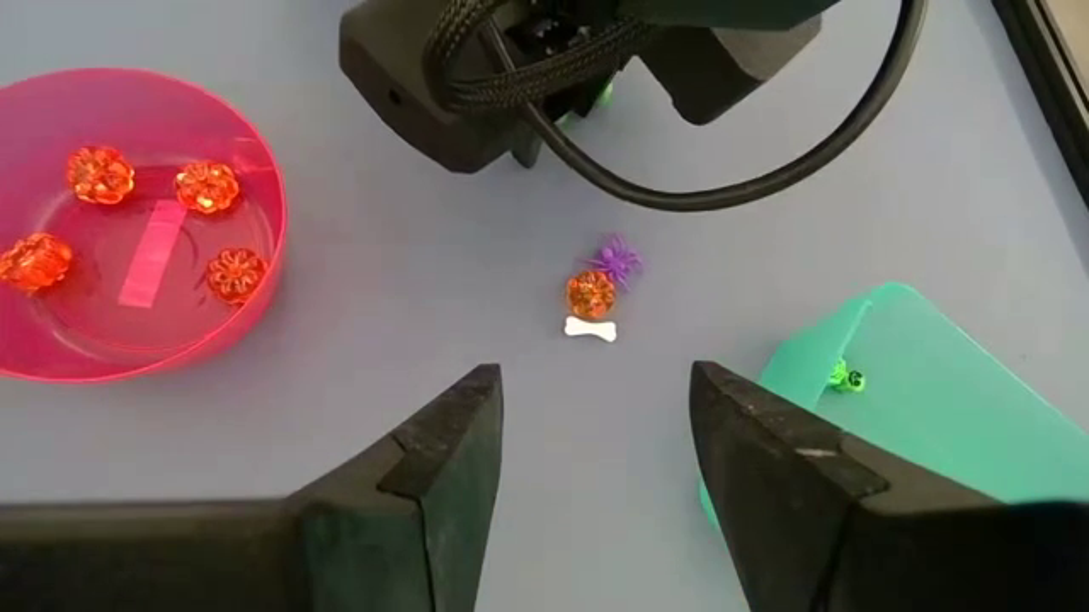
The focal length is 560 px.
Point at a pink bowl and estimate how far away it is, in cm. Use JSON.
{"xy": [256, 230], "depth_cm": 24.5}
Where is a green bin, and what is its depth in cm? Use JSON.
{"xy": [953, 408], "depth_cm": 27.1}
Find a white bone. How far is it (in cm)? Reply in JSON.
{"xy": [592, 328], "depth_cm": 26.5}
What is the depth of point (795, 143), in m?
0.332
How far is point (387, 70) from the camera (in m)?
0.173
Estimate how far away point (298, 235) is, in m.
0.253
